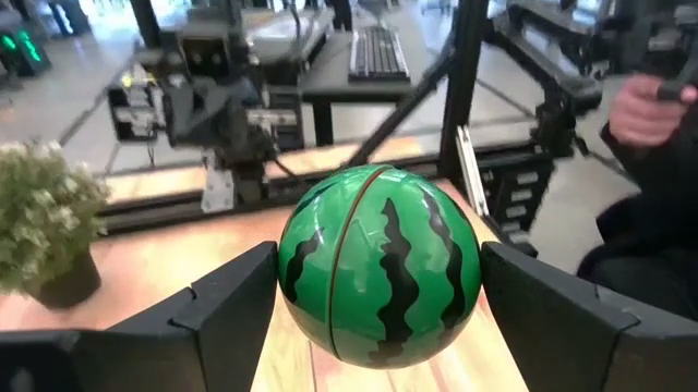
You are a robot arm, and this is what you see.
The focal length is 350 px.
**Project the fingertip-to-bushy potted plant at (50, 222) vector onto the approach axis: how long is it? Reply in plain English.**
In the gripper's forward direction, the gap from the tips to the bushy potted plant at (50, 222) measures 23.1 cm.

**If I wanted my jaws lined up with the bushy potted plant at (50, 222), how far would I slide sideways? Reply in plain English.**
The off-center distance of the bushy potted plant at (50, 222) from the gripper centerline is 32.0 cm to the left.

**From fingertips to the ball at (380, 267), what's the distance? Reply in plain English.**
From the fingertips, the distance to the ball at (380, 267) comes to 2.5 cm.

